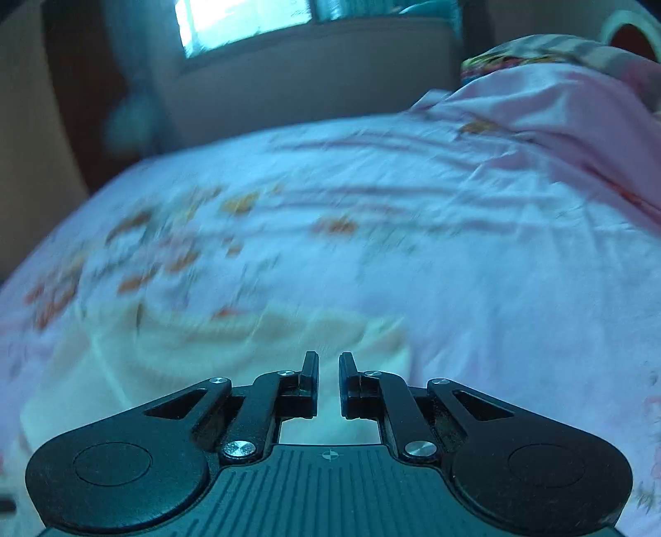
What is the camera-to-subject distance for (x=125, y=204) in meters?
0.658

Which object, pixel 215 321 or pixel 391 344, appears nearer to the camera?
pixel 391 344

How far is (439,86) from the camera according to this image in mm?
1313

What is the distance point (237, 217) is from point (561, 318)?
41.4cm

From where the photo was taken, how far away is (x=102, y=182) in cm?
189.3

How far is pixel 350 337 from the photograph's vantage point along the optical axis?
0.226 meters

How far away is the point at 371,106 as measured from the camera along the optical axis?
1.427 meters

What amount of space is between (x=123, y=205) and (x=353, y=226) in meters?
0.660

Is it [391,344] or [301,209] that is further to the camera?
[301,209]

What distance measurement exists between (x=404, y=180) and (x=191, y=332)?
347 millimetres

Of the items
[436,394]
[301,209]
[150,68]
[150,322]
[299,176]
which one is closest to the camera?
[436,394]

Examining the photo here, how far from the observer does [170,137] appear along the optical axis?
1610 mm

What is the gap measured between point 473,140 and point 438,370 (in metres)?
0.512

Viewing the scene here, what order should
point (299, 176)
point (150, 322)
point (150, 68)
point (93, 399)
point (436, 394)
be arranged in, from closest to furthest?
point (436, 394) < point (93, 399) < point (150, 322) < point (299, 176) < point (150, 68)

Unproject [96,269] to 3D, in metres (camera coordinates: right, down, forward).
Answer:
(-0.380, -0.025, 0.396)

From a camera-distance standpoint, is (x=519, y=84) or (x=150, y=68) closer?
(x=519, y=84)

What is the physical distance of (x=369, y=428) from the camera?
168mm

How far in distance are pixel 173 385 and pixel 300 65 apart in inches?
66.41

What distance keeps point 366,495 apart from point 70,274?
1.991ft

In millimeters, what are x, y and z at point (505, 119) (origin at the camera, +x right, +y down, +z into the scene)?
(336, -316, 457)

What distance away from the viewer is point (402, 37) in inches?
46.94

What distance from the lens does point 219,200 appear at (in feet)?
1.616

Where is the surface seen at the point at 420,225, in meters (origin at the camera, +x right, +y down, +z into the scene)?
(0.100, -0.066, 0.326)
